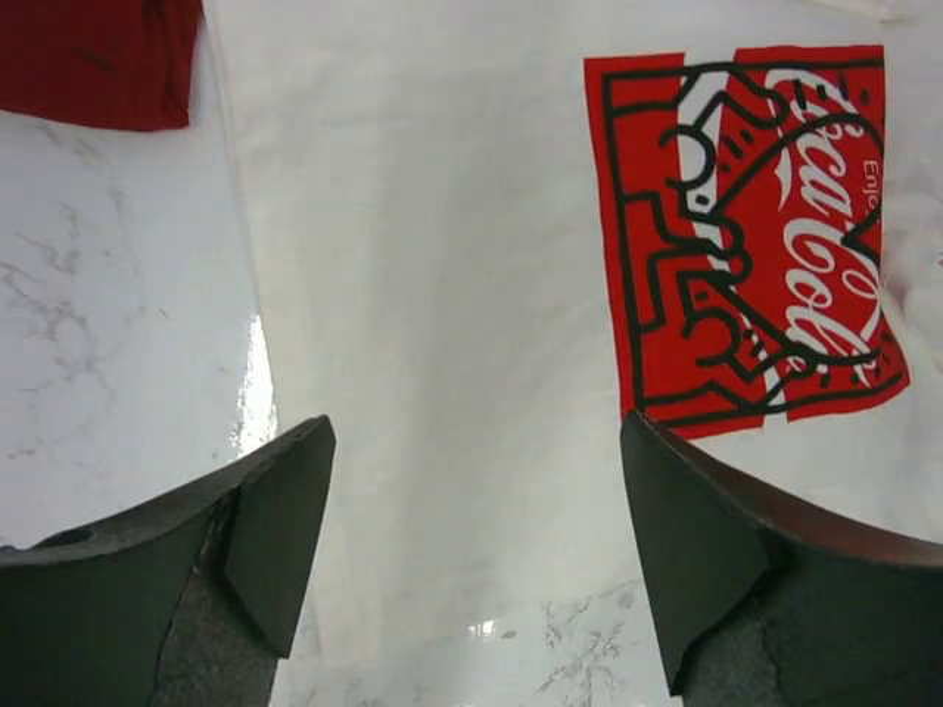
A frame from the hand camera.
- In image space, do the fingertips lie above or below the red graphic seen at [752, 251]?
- Below.
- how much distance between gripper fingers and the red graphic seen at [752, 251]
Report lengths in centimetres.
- 33.7 cm.
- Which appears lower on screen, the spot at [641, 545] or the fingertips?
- The spot at [641, 545].
